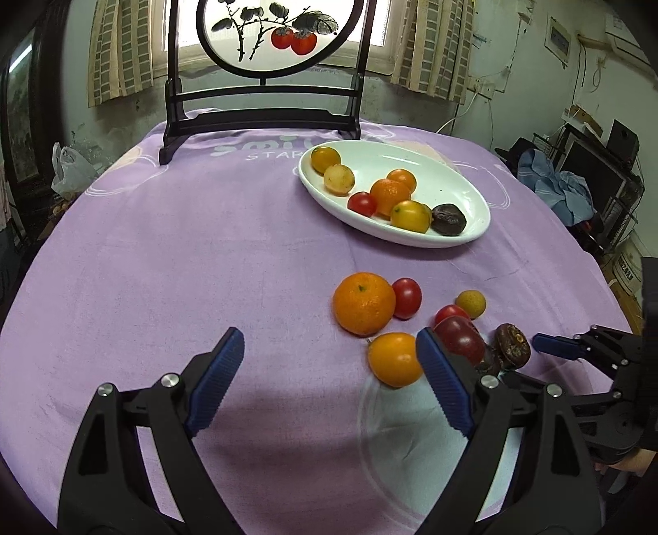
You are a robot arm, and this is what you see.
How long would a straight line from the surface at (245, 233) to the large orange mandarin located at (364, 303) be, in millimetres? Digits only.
139
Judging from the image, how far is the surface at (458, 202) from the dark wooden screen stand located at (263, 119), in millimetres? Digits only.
358
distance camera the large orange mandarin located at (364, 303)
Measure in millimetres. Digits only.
159
